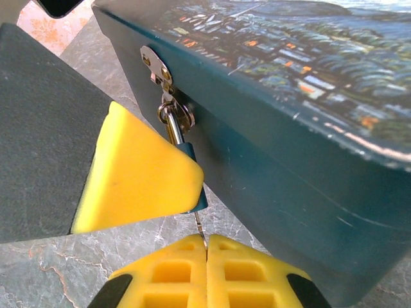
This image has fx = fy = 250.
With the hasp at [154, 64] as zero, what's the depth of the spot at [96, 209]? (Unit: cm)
-3.4 cm

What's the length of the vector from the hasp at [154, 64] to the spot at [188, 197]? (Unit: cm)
5.3 cm

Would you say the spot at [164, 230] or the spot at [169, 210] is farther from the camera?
the spot at [164, 230]

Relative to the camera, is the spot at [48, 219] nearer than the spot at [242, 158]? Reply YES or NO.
YES

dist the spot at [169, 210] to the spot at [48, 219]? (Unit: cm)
3.2 cm

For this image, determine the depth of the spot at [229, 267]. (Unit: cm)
7.1 cm

